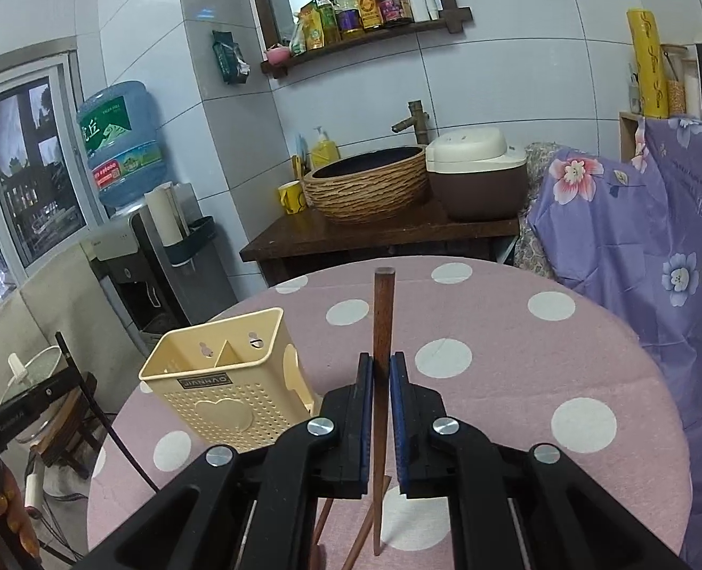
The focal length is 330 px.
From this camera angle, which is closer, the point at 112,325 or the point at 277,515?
the point at 277,515

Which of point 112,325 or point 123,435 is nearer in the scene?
point 123,435

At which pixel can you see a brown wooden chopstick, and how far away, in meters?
[382,308], 0.111 meters

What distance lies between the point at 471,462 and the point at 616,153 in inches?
51.74

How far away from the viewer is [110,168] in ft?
2.461

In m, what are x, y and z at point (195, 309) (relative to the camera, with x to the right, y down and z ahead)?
(-0.520, 0.083, 1.004)

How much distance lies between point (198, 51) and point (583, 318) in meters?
1.180

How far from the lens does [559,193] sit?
1.990ft

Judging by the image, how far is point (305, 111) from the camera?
1.139m

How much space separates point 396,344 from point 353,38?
38.64 inches

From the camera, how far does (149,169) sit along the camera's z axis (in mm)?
844

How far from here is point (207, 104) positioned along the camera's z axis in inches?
32.65

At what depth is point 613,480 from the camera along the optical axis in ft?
0.591

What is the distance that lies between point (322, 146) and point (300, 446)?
119.8cm

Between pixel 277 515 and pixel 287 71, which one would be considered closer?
pixel 277 515

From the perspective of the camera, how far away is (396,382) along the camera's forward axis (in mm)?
103

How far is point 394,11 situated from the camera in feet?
2.442

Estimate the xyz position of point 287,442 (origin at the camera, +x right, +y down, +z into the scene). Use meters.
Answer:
(-0.016, 0.039, 0.074)
